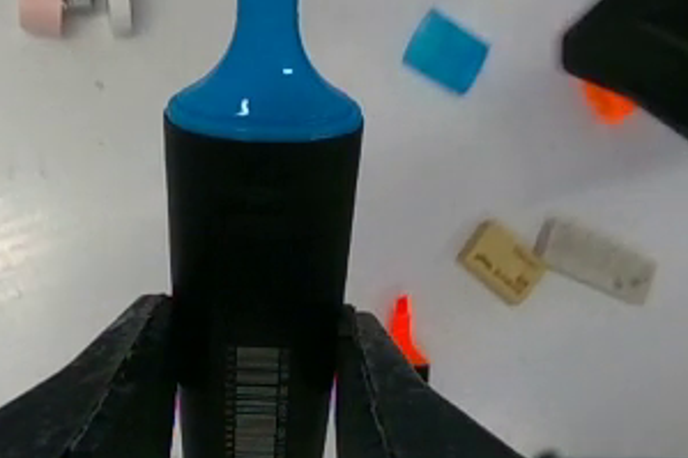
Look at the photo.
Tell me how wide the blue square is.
Something like 3.3 centimetres.
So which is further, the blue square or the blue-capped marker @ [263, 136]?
The blue square is more distant.
